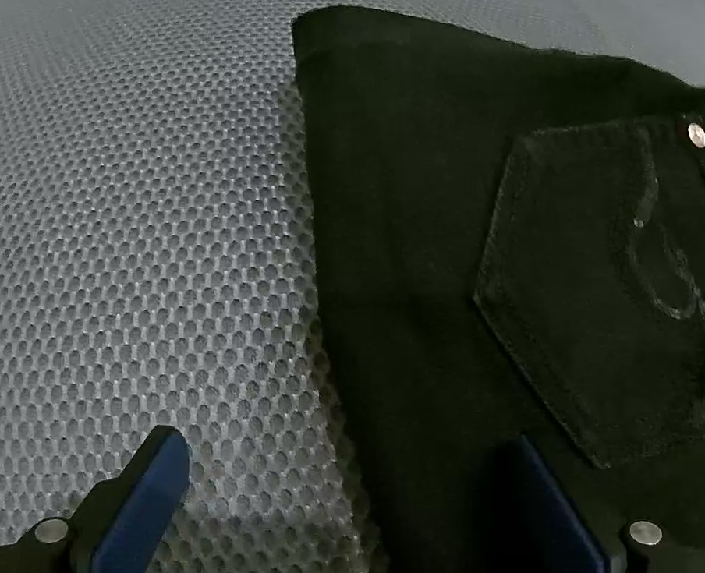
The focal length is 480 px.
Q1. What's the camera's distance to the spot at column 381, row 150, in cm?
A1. 13.6 cm

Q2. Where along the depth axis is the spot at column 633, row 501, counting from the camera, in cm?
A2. 10.3 cm

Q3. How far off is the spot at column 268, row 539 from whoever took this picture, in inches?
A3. 4.1 in

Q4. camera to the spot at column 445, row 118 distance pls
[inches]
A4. 5.5 in

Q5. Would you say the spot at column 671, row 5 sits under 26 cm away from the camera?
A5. no

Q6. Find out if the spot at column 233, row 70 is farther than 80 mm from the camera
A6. yes

